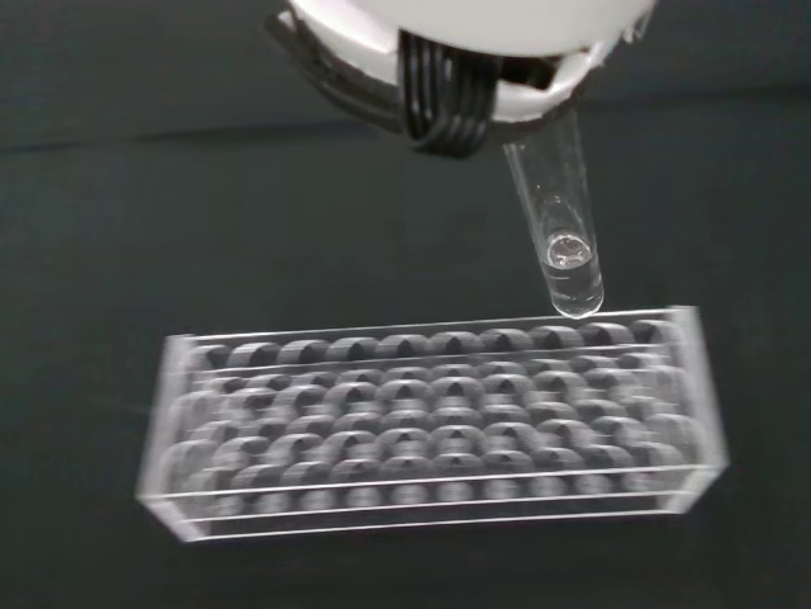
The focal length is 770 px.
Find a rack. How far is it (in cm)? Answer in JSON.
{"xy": [430, 419], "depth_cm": 43.1}
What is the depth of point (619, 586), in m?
0.383
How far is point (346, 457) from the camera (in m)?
0.423
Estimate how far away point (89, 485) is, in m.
0.426
